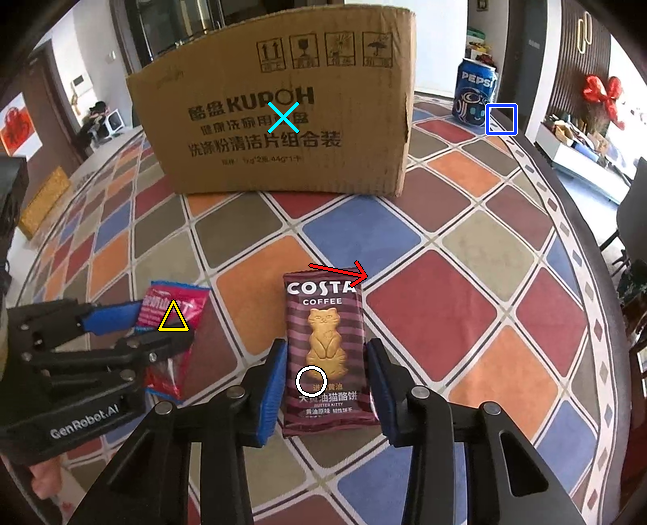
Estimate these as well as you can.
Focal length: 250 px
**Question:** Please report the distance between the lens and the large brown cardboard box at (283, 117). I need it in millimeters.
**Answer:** 141 millimetres.

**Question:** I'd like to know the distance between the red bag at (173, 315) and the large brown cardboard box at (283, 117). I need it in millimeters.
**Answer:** 148 millimetres.

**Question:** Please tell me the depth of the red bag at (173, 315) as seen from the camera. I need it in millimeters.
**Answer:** 136 millimetres.

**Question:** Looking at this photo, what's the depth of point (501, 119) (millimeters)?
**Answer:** 309 millimetres.

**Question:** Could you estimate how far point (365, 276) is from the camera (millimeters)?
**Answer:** 156 millimetres.

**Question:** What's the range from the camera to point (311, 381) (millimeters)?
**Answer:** 102 millimetres.

